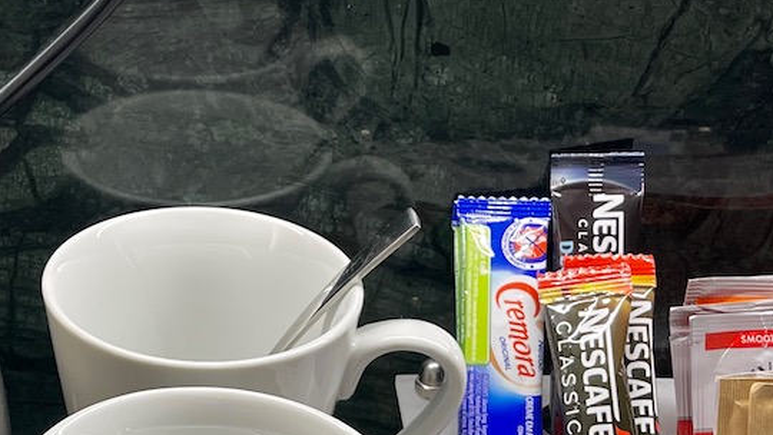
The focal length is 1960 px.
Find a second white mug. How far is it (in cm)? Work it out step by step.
Position in the image: (221, 315)
Endpoints: (45, 276), (461, 367)
Size in pixels = √((461 − 45)² + (367 − 276)²) = 426 px
Actual size ≈ 11.9 cm
Distance = focal length × actual size / size in pixels = 1960 × 11.9 / 426 = 54.8 cm
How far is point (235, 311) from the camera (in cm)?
55.9
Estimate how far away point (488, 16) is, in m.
0.544
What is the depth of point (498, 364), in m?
0.545
